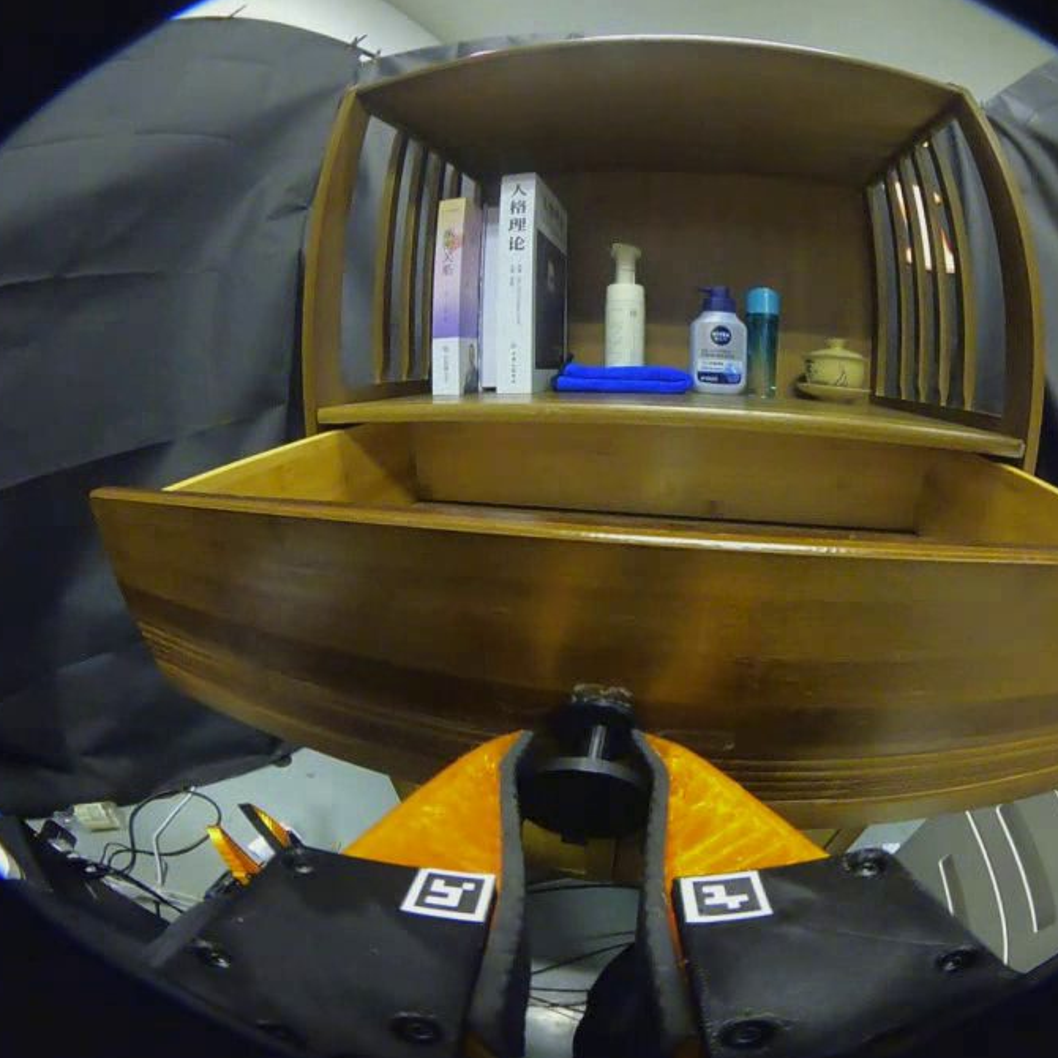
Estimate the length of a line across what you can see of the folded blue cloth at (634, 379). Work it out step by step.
Real span ≈ 13.4 cm
Opposite edges: (556, 377), (692, 381)
Apparent span = √((692 − 556)² + (381 − 377)²) = 136 px
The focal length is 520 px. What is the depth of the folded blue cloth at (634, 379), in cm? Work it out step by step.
Distance = focal length × real span / apparent span = 520 × 13.4 / 136 = 51.2 cm
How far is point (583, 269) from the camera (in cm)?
59.1
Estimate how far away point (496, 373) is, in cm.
50.6
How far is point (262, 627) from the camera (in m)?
0.17
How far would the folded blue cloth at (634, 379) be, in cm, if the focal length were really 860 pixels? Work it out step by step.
Distance = focal length × real span / apparent span = 860 × 13.4 / 136 = 84.7 cm
